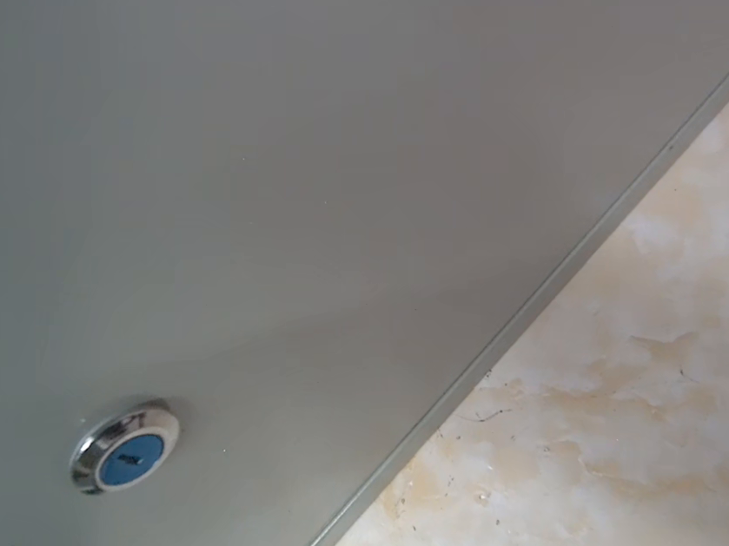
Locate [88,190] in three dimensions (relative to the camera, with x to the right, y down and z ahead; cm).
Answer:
(-4.6, -1.2, 9.8)

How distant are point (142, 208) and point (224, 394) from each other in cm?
6.4

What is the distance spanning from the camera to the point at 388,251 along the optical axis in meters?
0.17

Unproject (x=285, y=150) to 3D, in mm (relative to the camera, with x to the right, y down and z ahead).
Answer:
(-16, -23, 120)

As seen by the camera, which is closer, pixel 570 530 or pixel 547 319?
pixel 570 530

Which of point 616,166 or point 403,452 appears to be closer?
point 616,166

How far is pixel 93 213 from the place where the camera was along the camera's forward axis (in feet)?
0.33

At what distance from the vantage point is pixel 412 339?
213mm

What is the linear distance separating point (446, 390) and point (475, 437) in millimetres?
30

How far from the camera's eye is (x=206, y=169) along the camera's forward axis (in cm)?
11.1

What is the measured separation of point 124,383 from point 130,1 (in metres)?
0.07

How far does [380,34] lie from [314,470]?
0.16 metres

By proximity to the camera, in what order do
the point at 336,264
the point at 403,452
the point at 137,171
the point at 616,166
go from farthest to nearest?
the point at 403,452, the point at 616,166, the point at 336,264, the point at 137,171

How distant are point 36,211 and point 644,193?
275 millimetres

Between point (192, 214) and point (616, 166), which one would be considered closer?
point (192, 214)

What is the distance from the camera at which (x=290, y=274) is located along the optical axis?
14.4cm

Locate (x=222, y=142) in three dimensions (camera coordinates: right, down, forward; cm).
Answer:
(-2.6, -2.2, 11.0)

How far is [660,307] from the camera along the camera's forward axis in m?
0.27

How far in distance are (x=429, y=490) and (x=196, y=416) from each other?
0.16 m

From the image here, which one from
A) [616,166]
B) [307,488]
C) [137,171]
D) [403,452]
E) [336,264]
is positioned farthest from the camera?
[403,452]

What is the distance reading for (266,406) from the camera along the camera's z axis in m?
0.17

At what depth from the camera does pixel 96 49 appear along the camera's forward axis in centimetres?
8.7

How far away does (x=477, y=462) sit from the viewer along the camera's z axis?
276mm
